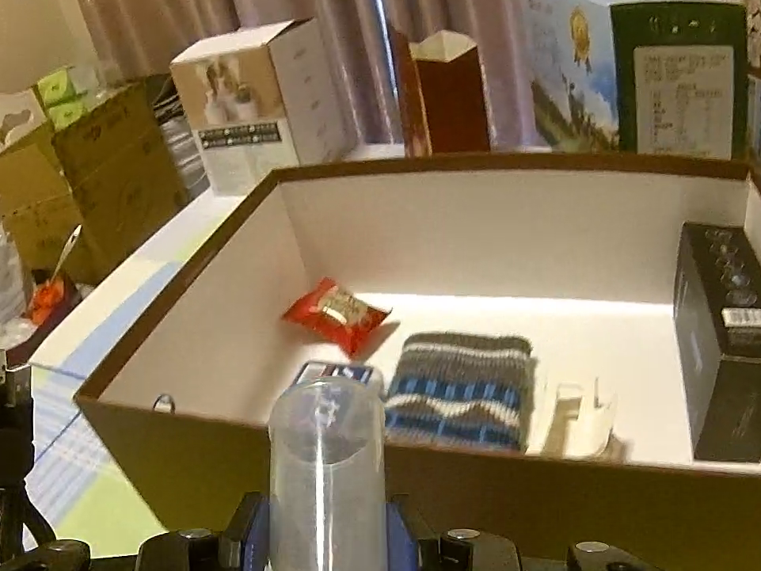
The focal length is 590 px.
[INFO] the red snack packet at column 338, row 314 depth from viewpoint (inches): 16.4
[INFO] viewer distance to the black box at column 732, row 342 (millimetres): 236
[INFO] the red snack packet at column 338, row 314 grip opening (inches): 1.6
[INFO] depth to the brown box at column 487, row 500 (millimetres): 200
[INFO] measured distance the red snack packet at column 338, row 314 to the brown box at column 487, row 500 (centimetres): 23.6
